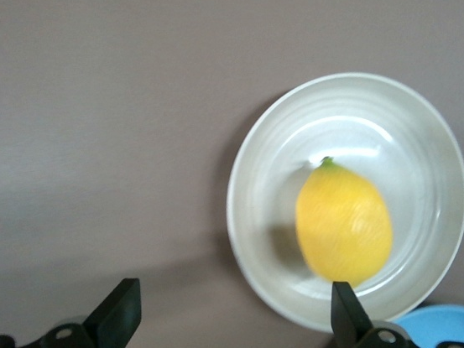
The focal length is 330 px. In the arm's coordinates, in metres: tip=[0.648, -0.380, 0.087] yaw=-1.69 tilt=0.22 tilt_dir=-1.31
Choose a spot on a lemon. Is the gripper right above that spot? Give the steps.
Lemon: at (342, 218)
Where the gripper would land: (220, 253)
Offset right in the image ~ 0.075 m
Offset up in the image ~ 0.032 m
Image right, in the arm's axes = (cos(yaw), sin(yaw)) = (cos(-1.69), sin(-1.69)) = (-0.119, -0.993)
Image up, in the arm's axes = (-sin(yaw), cos(yaw)) = (0.993, -0.119)
Move = offset right * image right + offset up * image up = 0.075 * (-0.119, -0.993) + 0.032 * (0.993, -0.119) = (0.023, -0.078) m
Goal = tip + move = (0.648, -0.380) + (0.023, -0.078) = (0.671, -0.458) m
Length of the move = sqrt(0.023**2 + (-0.078)**2) = 0.081 m
Lined up (within 0.02 m)? 0.081 >= 0.02, so no
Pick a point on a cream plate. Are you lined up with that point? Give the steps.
Cream plate: at (365, 120)
Where the gripper would land: (220, 253)
Offset right in the image ~ 0.118 m
Offset up in the image ~ 0.103 m
Image right, in the arm's axes = (cos(yaw), sin(yaw)) = (cos(-1.69), sin(-1.69)) = (-0.119, -0.993)
Image up, in the arm's axes = (-sin(yaw), cos(yaw)) = (0.993, -0.119)
Move = offset right * image right + offset up * image up = 0.118 * (-0.119, -0.993) + 0.103 * (0.993, -0.119) = (0.088, -0.129) m
Goal = tip + move = (0.648, -0.380) + (0.088, -0.129) = (0.736, -0.509) m
Length of the move = sqrt(0.088**2 + (-0.129)**2) = 0.156 m
Lined up (within 0.02 m)? 0.156 >= 0.02, so no
